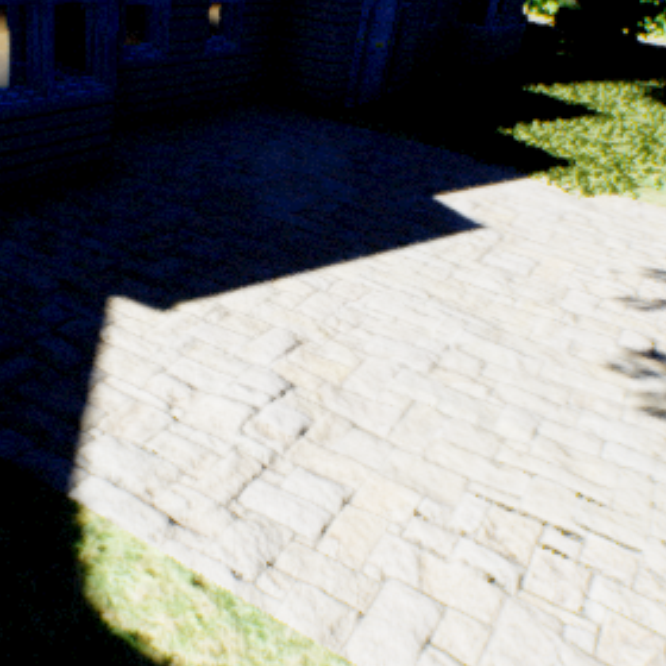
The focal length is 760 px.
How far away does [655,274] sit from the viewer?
9.10m

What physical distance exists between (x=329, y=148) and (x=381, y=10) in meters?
4.64

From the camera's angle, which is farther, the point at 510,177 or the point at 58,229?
the point at 510,177

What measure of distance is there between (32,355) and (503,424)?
3462 millimetres

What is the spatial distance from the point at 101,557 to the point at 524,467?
286 cm

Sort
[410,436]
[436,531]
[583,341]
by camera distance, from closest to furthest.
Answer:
1. [436,531]
2. [410,436]
3. [583,341]

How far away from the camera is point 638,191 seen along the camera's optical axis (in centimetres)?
1218

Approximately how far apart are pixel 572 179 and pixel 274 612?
10.1 meters

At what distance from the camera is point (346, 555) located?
4228mm

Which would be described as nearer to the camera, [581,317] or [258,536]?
[258,536]

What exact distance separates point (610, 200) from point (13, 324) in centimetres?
902

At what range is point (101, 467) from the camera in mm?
4456

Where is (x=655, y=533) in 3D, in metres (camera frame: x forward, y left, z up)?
(4.92, -1.94, -1.23)

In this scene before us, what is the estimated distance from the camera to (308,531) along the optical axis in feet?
14.2

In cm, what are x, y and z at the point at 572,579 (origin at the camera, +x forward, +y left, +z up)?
(442, -130, -137)

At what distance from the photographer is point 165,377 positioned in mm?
5420

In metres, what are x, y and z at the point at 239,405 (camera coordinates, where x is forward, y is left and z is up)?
(5.28, 0.68, -0.51)

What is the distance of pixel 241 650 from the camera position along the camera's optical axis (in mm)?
3559

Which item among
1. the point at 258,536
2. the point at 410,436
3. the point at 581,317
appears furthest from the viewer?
the point at 581,317

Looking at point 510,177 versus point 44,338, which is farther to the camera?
point 510,177

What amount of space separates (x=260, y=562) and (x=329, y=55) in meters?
11.3

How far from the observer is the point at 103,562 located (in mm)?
3837

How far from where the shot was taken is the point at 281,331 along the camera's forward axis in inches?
249
